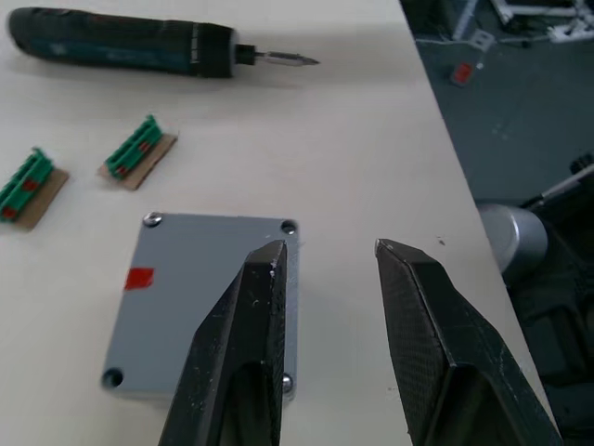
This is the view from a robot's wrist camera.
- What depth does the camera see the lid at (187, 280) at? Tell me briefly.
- 0.149 m or so.
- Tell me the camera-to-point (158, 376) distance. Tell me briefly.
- It's roughly 0.131 m from the lens.
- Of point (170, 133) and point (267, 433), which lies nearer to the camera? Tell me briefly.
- Looks like point (267, 433).
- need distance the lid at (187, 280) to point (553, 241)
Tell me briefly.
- About 0.332 m.
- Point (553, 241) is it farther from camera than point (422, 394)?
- yes
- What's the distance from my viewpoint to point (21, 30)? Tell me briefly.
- Roughly 0.258 m.
